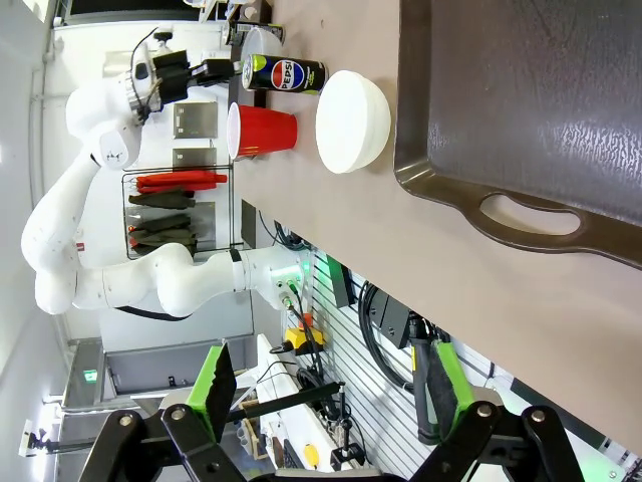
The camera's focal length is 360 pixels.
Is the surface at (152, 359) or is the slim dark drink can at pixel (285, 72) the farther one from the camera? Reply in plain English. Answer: The surface at (152, 359), by depth.
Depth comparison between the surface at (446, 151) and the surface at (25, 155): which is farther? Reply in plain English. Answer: The surface at (25, 155) is the more distant one.
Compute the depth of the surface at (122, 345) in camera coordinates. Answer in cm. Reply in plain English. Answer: It's 398 cm away.
